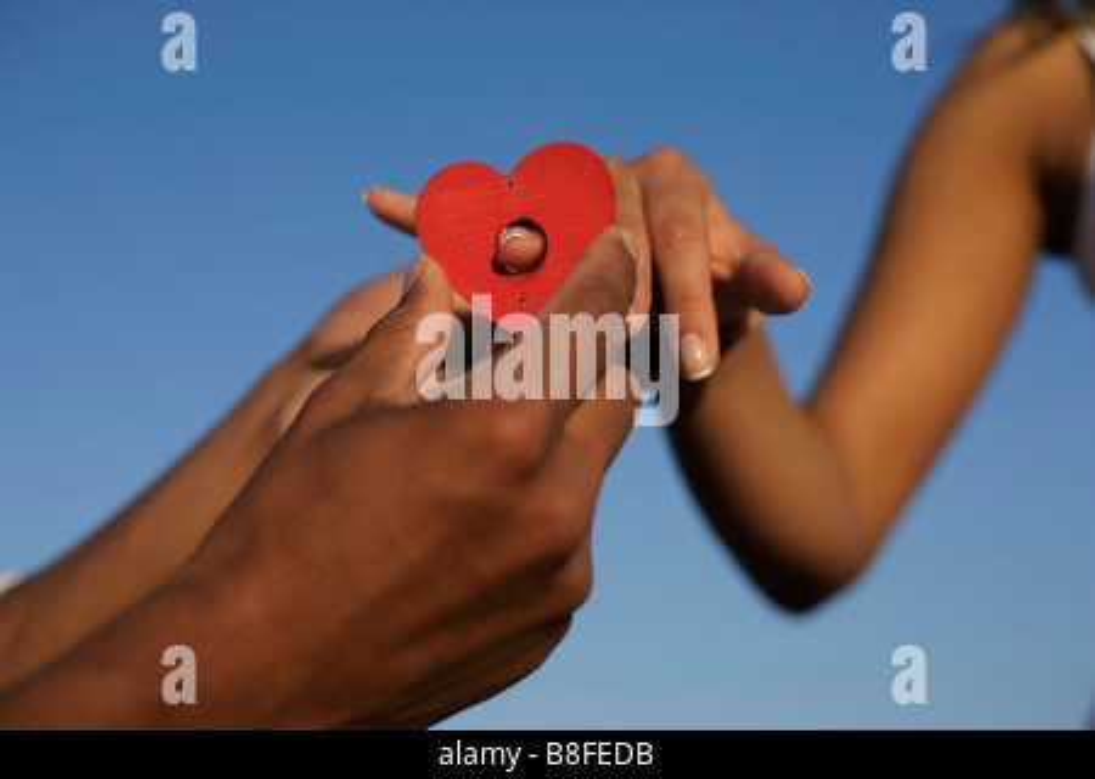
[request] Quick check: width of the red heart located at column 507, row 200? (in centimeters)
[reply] 6.6 cm
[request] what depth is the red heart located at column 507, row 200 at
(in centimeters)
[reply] 45.8 cm
